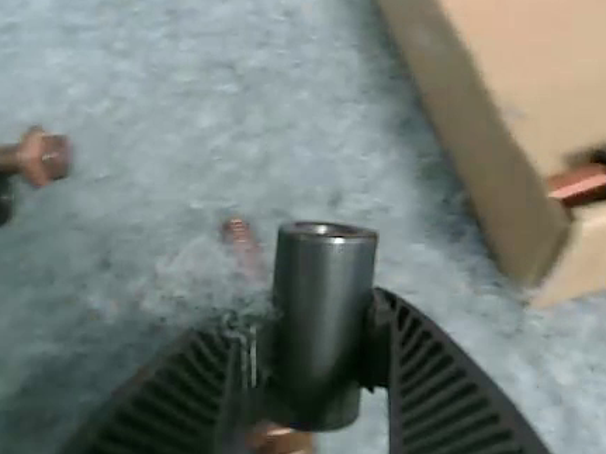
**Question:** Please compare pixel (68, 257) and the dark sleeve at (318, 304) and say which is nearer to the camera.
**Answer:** The dark sleeve at (318, 304).

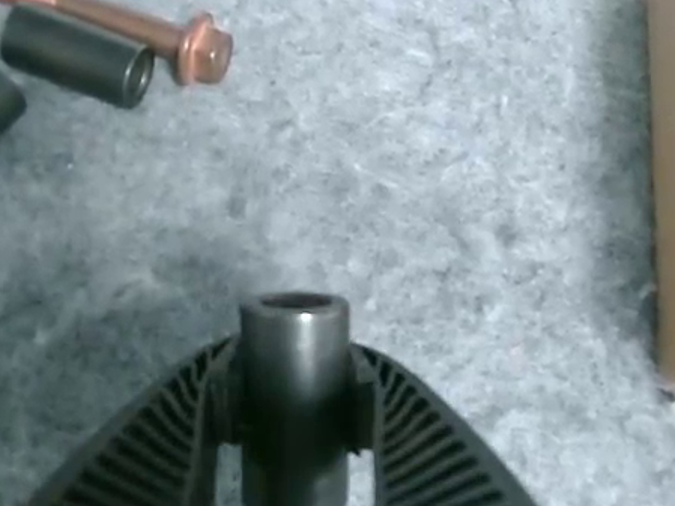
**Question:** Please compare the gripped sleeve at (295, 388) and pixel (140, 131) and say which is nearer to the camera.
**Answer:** The gripped sleeve at (295, 388).

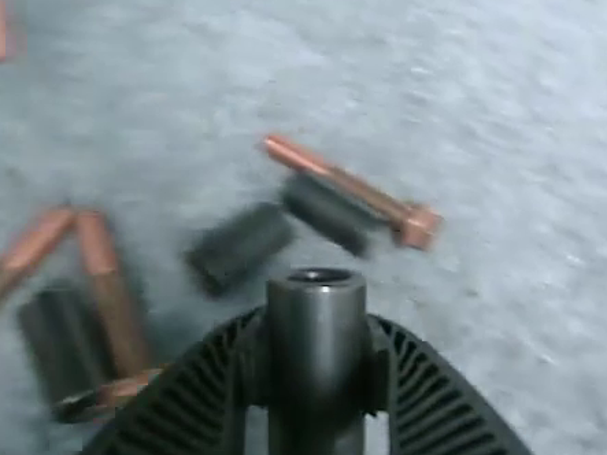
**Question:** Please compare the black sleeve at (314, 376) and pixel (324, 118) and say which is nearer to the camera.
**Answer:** The black sleeve at (314, 376).

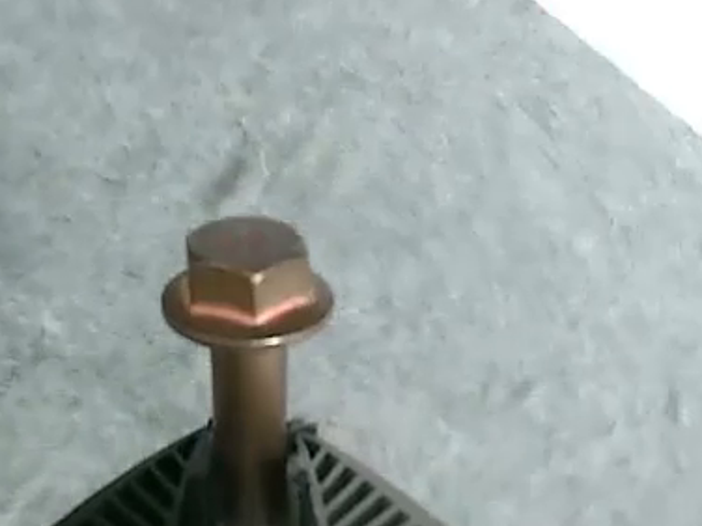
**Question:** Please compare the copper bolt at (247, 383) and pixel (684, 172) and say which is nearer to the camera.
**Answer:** The copper bolt at (247, 383).

